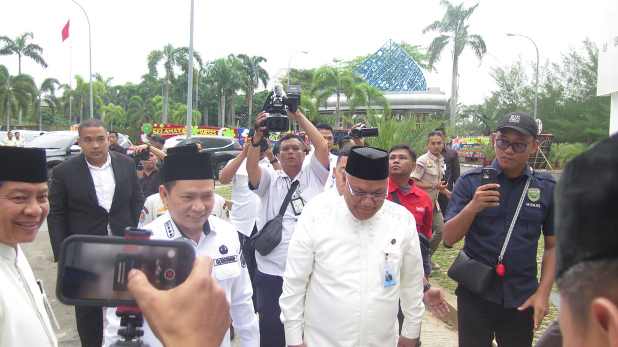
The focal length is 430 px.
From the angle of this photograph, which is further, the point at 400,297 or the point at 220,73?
the point at 220,73

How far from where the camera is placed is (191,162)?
2.38 metres

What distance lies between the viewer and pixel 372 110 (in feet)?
34.8

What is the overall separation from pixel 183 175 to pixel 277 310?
158 cm

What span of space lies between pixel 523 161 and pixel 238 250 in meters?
1.88

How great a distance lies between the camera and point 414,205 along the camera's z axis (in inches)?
153

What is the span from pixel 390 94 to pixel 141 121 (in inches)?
1191

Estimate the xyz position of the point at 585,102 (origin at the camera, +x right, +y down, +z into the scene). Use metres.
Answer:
(19.67, -5.08, 30.86)

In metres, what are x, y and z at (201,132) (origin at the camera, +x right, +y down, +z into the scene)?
(-5.82, -2.22, 23.42)

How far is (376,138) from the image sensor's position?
875 centimetres

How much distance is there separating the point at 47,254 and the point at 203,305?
718cm

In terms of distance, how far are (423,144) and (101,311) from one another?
7.20 m

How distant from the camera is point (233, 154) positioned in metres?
17.6

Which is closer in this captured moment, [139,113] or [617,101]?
[617,101]

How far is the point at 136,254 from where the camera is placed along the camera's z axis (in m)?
1.02

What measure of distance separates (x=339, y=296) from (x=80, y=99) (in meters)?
54.1

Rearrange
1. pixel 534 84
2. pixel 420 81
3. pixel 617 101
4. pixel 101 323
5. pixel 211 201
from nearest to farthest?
1. pixel 211 201
2. pixel 101 323
3. pixel 617 101
4. pixel 534 84
5. pixel 420 81

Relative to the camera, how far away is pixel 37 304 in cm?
177

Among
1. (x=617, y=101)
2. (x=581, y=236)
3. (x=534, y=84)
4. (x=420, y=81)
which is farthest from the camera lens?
(x=420, y=81)

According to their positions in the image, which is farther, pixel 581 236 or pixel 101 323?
pixel 101 323

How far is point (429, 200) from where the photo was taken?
394 cm

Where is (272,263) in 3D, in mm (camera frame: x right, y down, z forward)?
(-290, 722, 3484)

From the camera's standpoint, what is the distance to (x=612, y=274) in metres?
0.74
